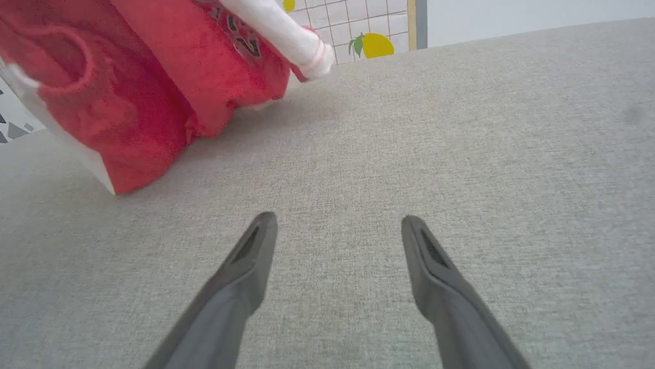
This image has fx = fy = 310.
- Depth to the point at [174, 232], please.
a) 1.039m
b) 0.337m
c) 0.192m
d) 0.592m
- c
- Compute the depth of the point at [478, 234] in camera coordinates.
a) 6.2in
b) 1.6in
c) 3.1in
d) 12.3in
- a
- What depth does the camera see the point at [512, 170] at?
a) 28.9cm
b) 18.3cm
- b
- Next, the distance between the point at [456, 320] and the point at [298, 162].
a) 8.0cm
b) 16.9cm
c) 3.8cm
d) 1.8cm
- b
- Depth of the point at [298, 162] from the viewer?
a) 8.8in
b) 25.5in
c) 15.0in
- a
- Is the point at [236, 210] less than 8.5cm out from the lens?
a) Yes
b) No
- b
